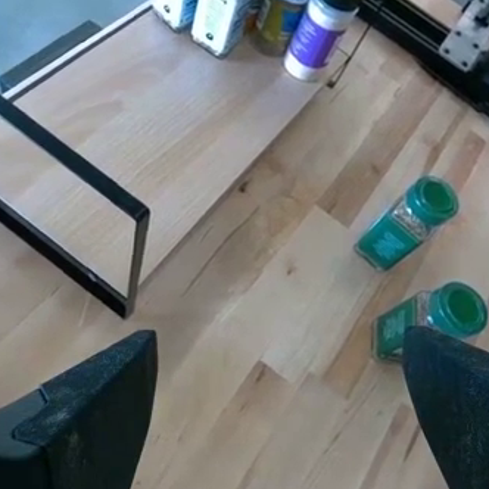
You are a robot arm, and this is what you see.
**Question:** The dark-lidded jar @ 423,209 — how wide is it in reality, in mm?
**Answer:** 42 millimeters wide.

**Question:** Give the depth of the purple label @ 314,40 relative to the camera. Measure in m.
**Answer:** Roughly 0.48 meters from the viewpoint.

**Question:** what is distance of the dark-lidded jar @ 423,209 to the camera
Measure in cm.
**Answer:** That's 41 centimeters.

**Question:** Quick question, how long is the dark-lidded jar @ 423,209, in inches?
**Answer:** Somewhere around 4 inches.

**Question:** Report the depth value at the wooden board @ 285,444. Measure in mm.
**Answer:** Its depth is about 402 millimeters.

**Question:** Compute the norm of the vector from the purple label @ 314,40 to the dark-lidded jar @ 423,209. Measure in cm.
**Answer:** Around 21 centimeters, point to point.

